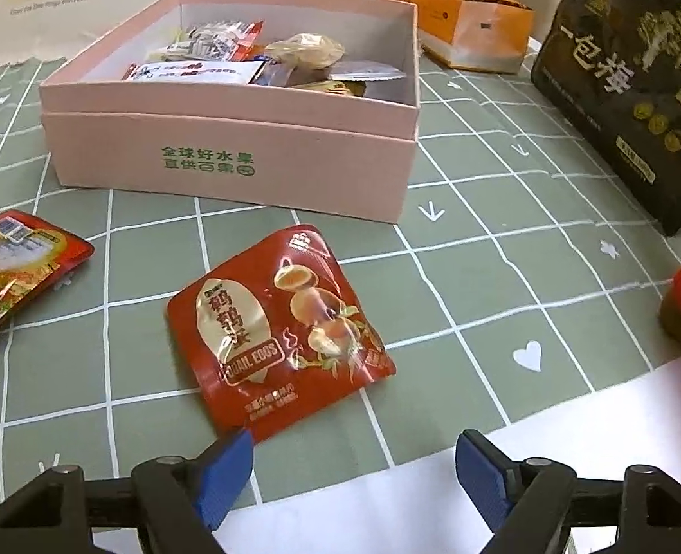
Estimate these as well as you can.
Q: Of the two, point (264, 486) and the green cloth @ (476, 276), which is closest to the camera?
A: Point (264, 486).
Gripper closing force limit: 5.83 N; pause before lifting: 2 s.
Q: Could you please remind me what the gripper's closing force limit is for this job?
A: 5.83 N
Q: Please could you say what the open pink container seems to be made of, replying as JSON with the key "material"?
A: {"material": "cardboard"}
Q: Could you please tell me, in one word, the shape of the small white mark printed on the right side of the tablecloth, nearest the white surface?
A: Heart
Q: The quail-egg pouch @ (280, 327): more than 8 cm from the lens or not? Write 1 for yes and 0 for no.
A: 1
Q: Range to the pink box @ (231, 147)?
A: Approximately 22.0 cm.
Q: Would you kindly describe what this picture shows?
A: A robot gripper faces a table with a patterned covering, on which there are packaged snacks, an open container filled with more packets, and a few other items around the edges.
